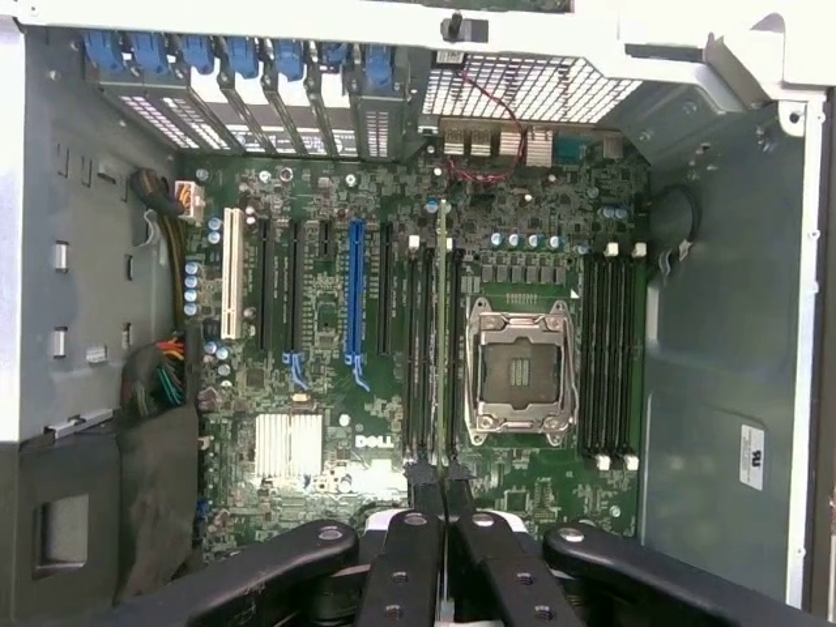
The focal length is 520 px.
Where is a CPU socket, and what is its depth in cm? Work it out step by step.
Pixel: (520, 353)
Opposite edges: (521, 314), (521, 433)
Size in pixels = 433 − 314 = 119 px
Physical size ≈ 8.3 cm
Depth = focal length × physical size / size in pixels = 520 × 8.3 / 119 = 36.3 cm
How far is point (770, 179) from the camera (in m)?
0.245
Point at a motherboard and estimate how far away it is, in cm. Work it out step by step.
Pixel: (396, 314)
Opposite edges: (203, 358), (642, 342)
Size in pixels = √((642 − 203)² + (358 − 342)²) = 439 px
Physical size ≈ 30.5 cm
Depth = focal length × physical size / size in pixels = 520 × 30.5 / 439 = 36.1 cm
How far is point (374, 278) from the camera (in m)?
0.357
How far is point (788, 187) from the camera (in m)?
0.232
